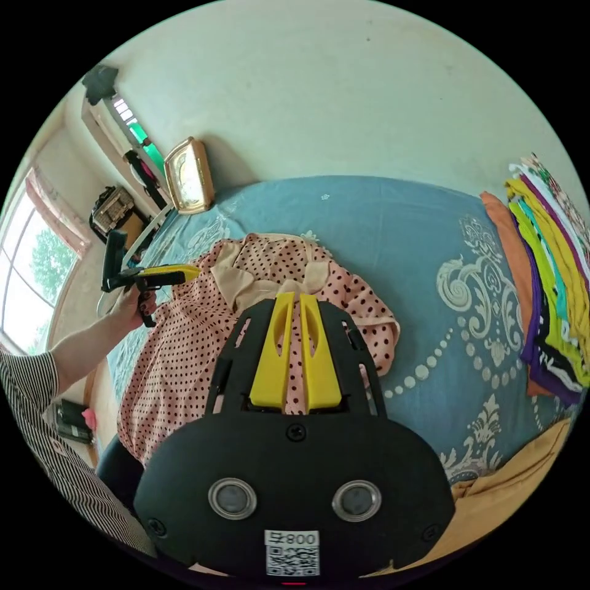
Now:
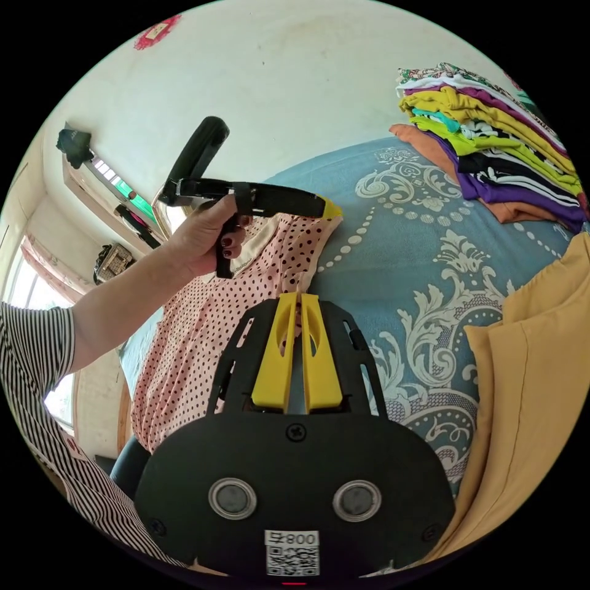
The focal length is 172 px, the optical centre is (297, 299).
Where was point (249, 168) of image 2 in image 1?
[296, 154]
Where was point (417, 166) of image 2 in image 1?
[499, 276]
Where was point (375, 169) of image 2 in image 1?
[461, 254]
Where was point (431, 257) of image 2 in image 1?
[467, 423]
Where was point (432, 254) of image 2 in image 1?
[470, 419]
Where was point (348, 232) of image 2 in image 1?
[418, 353]
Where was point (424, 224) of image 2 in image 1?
[481, 381]
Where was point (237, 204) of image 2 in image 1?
moved
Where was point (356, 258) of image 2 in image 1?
[415, 399]
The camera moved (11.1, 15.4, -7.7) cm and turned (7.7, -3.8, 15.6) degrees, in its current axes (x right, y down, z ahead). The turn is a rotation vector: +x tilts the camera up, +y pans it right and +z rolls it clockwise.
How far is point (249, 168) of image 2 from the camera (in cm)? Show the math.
Same point in image 1: (296, 154)
Lens distortion: too large to triangulate
Estimated depth ≈ 58.8 cm
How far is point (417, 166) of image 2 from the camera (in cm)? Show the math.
Same point in image 1: (499, 276)
Lens distortion: too large to triangulate
Estimated depth ≈ 23.8 cm
